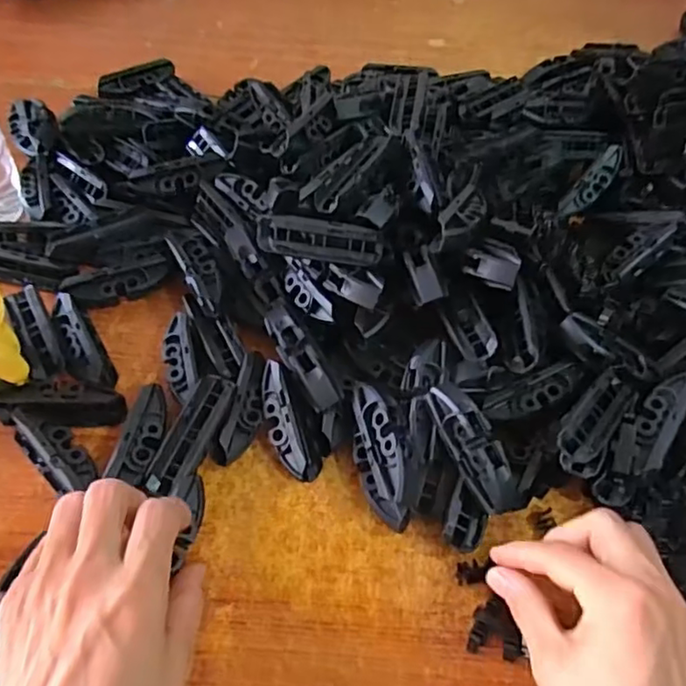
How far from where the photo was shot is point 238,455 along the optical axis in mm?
351

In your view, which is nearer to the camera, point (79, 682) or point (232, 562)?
point (79, 682)

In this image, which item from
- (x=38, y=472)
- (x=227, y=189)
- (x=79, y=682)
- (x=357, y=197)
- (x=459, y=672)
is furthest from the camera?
(x=227, y=189)

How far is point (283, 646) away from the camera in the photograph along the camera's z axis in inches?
11.84

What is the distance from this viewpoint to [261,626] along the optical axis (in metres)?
0.30

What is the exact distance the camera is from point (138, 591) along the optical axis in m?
0.24

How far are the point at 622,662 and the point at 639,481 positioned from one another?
12.4 centimetres

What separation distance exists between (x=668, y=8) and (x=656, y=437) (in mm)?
615

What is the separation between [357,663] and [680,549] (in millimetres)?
178

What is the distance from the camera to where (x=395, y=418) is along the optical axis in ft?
1.12

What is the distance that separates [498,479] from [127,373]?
0.23 m

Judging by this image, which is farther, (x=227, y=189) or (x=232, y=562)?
(x=227, y=189)

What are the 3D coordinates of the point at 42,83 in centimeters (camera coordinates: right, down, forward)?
(-27.0, -23.3, 55.8)

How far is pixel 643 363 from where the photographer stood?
1.193 feet

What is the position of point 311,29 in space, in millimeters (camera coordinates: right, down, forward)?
(-33, -332, 657)

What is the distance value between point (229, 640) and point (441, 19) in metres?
0.66

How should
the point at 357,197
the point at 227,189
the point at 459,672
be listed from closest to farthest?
the point at 459,672, the point at 357,197, the point at 227,189

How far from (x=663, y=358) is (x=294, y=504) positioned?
0.830 ft

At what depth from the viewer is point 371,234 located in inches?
14.11

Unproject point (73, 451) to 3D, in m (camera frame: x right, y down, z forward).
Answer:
(-0.145, 0.059, 0.334)

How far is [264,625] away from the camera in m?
0.31

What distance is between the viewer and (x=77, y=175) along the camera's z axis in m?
0.46

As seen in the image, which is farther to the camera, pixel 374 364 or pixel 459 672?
pixel 374 364
